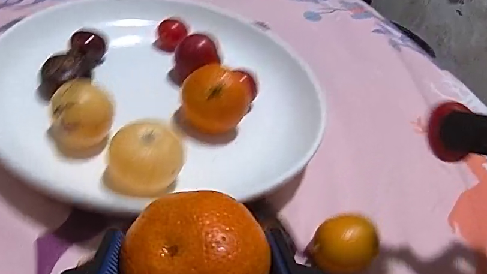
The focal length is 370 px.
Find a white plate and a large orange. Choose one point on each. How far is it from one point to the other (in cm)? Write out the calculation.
White plate: at (279, 134), depth ≈ 26.2 cm
Large orange: at (196, 256), depth ≈ 9.6 cm
Offset across the image ≈ 7.3 cm
Depth offset = 26.2 − 9.6 = 16.6 cm
Distance = √(offset across the image² + depth offset²) = √(7.3² + 16.6²) = 18.1 cm
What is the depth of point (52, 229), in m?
0.189
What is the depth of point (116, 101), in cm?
26.8
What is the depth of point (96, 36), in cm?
28.5
